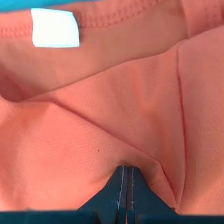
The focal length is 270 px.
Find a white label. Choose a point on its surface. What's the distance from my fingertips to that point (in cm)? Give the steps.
Where the fingertips would meet: pixel (127, 173), depth ≈ 14.9 cm
White label: pixel (55, 28), depth ≈ 13.4 cm
Ahead = object depth - fingertip depth = 13.4 - 14.9 = -1.5 cm
Right of the fingertips ≈ -3.6 cm
Down from the fingertips ≈ -7.4 cm
Distance = √(ahead² + right² + down²) = √((-1.5)² + (-3.6)² + (-7.4)²) = 8.4 cm
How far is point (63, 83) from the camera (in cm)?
14.1
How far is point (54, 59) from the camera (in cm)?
14.1
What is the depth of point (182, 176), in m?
0.127
